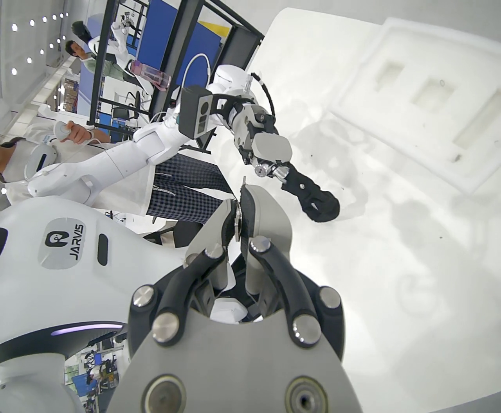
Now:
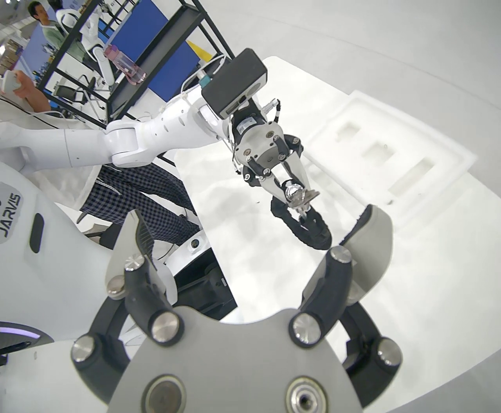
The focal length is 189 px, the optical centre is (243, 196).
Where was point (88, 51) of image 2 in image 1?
[125, 69]
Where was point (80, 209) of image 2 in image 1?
[146, 214]
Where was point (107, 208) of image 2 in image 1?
[167, 209]
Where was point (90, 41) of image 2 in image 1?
[123, 59]
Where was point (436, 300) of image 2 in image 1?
out of view
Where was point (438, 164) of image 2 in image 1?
out of view
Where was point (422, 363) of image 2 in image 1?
[500, 352]
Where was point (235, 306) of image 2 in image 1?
hidden
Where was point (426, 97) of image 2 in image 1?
[494, 3]
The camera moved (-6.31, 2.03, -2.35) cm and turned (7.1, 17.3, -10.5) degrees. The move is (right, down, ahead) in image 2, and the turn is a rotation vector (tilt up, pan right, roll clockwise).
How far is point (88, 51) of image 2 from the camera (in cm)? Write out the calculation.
Match in image 1: (125, 69)
Lens distortion: too large to triangulate
Depth ≈ 172.5 cm
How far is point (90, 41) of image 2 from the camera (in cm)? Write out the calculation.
Match in image 1: (123, 59)
Lens distortion: too large to triangulate
Depth ≈ 162.0 cm
